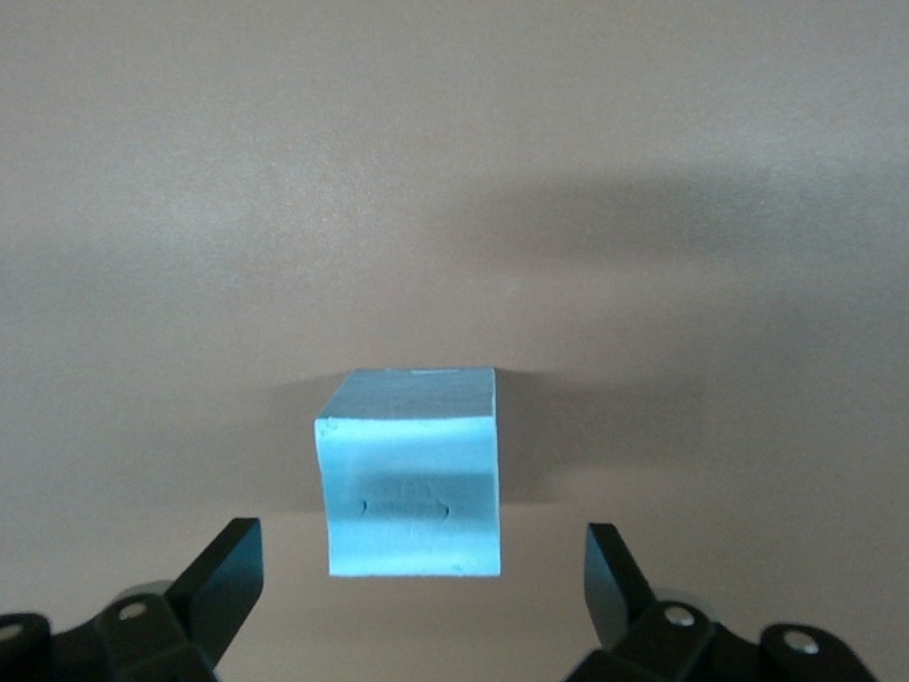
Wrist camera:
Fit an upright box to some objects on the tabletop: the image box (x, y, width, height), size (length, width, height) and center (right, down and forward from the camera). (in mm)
light blue cube: [314, 368, 186, 209]; [58, 58, 57]; [-13, 44, 206] mm

